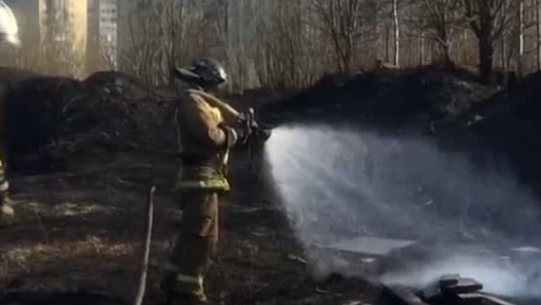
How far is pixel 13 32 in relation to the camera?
6.75 meters

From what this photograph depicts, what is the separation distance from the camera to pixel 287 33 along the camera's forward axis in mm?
29297

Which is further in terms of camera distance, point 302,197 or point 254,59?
point 254,59

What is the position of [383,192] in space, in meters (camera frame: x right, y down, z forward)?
(1.48, 0.52, 16.74)

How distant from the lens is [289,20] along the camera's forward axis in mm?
29767

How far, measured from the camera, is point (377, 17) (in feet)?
97.2

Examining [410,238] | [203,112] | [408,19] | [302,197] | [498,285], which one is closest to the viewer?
[203,112]

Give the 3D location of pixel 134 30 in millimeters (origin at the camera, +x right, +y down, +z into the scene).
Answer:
(-3761, -3363, 35293)

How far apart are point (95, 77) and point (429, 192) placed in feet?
28.1

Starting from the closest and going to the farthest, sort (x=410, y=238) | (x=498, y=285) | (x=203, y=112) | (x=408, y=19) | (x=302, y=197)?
(x=203, y=112)
(x=498, y=285)
(x=410, y=238)
(x=302, y=197)
(x=408, y=19)

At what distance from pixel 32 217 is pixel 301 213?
3073mm

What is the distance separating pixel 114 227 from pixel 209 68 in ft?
17.5

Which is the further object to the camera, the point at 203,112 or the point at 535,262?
the point at 535,262

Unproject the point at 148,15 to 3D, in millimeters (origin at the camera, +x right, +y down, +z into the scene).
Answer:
(-3271, -3657, 34323)

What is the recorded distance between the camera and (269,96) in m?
25.8

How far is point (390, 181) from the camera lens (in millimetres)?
17208

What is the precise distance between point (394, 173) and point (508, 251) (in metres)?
5.53

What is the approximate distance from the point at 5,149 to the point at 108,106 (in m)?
2.00

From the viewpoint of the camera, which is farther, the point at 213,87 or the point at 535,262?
the point at 535,262

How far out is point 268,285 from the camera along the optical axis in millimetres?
9893

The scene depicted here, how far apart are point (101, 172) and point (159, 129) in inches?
111

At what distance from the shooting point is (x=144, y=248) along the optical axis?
8564mm

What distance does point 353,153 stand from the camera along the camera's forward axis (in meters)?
18.4
